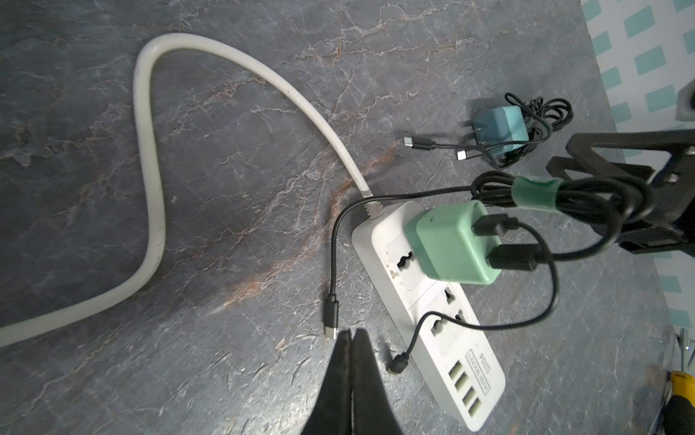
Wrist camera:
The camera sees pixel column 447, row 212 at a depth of 5 in.
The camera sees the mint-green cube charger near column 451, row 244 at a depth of 5 in.
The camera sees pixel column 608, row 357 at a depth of 12 in.
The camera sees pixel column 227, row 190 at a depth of 6 in.
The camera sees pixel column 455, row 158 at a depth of 9 in.
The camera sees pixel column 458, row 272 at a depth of 5 in.
